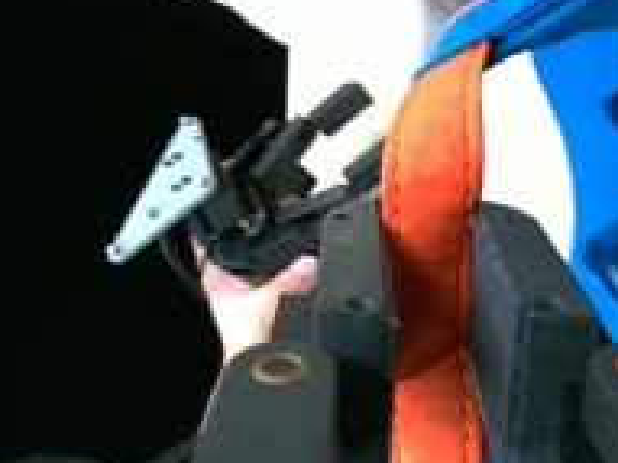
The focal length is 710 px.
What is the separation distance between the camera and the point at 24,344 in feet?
4.037

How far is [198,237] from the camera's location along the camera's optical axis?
1.370ft

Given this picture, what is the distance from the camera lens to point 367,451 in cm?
8.1

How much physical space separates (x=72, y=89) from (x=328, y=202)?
0.905 m

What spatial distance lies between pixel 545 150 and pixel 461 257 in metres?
0.267

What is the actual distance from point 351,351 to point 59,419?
132.8 cm

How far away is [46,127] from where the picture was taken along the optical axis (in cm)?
117.6

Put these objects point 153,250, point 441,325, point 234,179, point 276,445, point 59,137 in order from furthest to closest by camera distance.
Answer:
point 153,250
point 59,137
point 234,179
point 441,325
point 276,445

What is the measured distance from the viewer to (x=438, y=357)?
10.6 cm

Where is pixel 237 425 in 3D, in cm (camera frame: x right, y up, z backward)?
(-0.6, -1.7, -6.4)

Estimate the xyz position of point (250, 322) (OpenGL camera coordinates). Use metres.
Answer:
(-0.035, -0.056, -0.441)

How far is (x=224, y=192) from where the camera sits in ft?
1.320

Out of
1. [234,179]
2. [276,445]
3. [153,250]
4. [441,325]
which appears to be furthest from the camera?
[153,250]

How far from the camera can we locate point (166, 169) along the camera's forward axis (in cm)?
40.8

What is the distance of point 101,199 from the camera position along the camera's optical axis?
124.8 centimetres

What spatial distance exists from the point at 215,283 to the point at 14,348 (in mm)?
908

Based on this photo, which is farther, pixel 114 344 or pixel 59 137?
pixel 114 344

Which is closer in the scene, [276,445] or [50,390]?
[276,445]

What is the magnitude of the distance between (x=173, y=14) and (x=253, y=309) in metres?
0.936

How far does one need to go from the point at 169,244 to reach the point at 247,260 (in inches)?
1.80

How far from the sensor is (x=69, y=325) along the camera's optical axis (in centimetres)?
126.2

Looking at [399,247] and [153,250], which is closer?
[399,247]

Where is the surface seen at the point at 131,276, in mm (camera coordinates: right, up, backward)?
(-318, -81, -1302)
